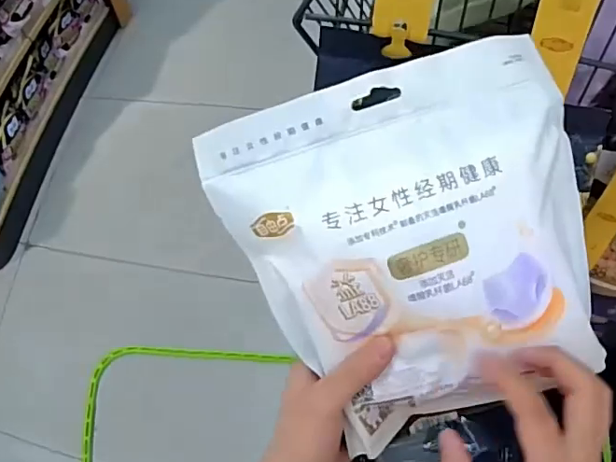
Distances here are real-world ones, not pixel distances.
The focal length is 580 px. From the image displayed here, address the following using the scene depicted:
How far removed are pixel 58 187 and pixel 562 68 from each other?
5.636 ft

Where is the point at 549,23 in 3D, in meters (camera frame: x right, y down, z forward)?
(0.205, -0.185, 0.449)

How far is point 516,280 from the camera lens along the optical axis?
0.306 m

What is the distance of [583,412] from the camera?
0.898ft

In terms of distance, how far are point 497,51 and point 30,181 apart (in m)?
1.806

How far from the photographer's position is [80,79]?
198.0 cm

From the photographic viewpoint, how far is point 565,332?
1.019ft

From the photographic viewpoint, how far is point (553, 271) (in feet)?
1.014

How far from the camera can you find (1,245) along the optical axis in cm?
171.1

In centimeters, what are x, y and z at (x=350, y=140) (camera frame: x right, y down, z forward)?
(2.2, -4.9, 30.8)

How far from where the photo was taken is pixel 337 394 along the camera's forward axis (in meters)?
0.329

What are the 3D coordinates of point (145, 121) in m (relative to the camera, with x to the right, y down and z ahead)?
(-0.568, -0.368, 1.898)

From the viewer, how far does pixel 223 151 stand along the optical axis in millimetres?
316

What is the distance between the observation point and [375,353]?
32.5 cm

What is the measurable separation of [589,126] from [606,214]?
0.635 feet

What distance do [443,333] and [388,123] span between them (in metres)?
0.121
